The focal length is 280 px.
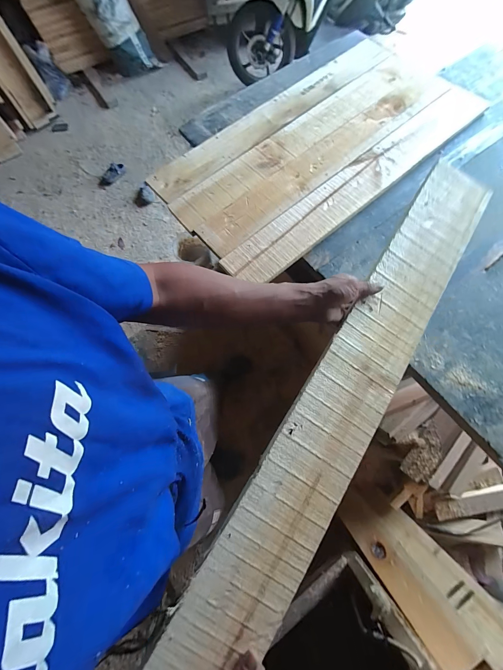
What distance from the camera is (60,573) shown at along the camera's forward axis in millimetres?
201

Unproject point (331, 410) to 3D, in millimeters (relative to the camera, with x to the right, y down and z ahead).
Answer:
(124, 116, 427)

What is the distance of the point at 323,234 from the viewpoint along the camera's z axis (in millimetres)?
740

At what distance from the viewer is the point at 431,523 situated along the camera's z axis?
1.06 meters

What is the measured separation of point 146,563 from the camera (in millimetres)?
311

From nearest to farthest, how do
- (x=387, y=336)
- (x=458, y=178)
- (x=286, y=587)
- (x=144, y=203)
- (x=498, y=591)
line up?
(x=286, y=587) < (x=387, y=336) < (x=458, y=178) < (x=498, y=591) < (x=144, y=203)

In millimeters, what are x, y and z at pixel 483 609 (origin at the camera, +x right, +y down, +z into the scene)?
(653, 770, 774)

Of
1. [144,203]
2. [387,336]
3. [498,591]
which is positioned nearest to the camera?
[387,336]

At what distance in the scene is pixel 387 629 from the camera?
0.66 m

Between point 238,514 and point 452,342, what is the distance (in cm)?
60.4

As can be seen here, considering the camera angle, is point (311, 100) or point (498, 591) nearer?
point (311, 100)

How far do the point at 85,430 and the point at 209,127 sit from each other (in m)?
1.07

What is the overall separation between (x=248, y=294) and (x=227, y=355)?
110.3 cm

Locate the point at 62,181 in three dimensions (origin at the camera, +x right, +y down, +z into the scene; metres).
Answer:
(-1.366, -1.114, 2.002)

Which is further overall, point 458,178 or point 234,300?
point 458,178

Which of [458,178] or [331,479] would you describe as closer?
[331,479]

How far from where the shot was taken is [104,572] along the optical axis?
245mm

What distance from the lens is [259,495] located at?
39.6cm

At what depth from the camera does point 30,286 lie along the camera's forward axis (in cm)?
21.2

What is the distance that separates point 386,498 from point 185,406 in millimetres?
1020

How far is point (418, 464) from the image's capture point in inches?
39.43

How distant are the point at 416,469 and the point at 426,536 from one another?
231 millimetres

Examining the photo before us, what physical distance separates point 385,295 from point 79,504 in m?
0.49
